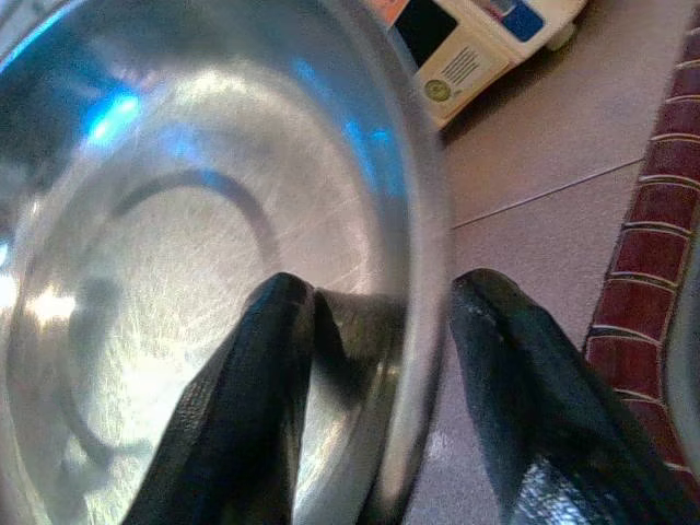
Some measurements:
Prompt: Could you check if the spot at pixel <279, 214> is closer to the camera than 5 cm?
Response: No

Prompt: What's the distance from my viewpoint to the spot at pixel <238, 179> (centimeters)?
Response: 13.3 cm

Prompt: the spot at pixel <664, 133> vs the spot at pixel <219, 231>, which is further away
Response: The spot at pixel <664, 133>

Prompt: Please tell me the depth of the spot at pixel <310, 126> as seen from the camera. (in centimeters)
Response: 11.7 cm

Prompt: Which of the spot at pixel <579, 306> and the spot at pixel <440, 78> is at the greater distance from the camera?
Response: The spot at pixel <440, 78>

